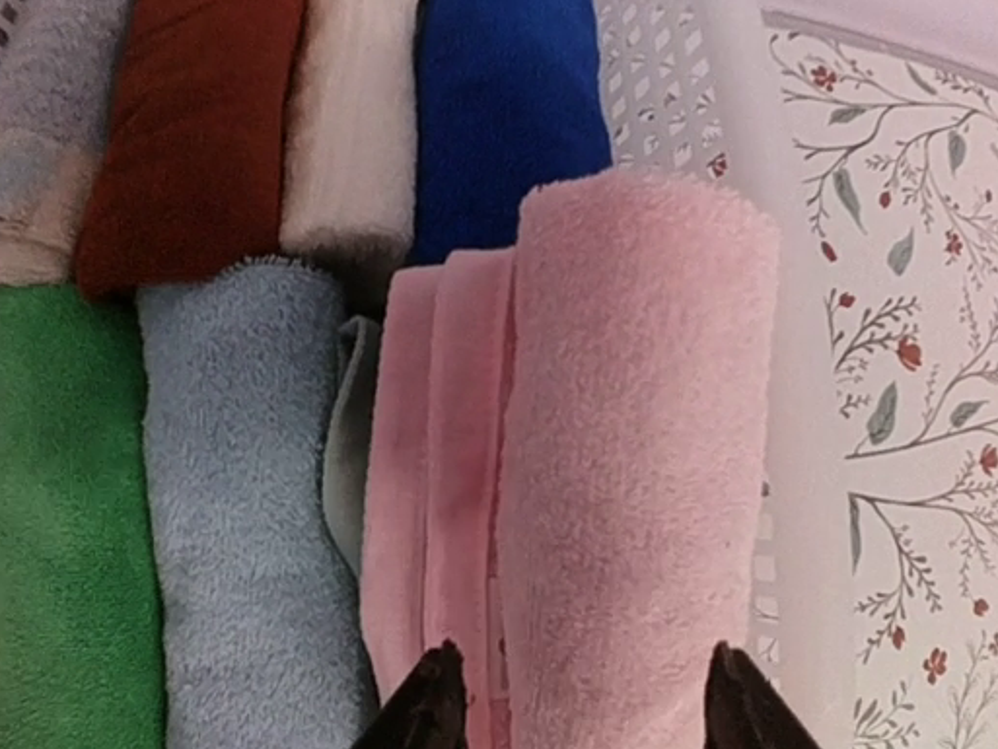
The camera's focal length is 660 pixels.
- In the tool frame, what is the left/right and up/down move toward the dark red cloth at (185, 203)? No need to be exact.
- Left: 10 centimetres and up: 6 centimetres
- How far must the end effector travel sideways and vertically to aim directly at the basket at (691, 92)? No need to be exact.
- Right: 3 centimetres and up: 7 centimetres
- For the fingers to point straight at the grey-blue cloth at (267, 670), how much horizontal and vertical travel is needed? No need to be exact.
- Left: 8 centimetres and down: 5 centimetres
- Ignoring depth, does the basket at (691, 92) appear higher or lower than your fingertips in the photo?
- Higher
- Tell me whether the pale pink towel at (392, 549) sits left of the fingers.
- Yes
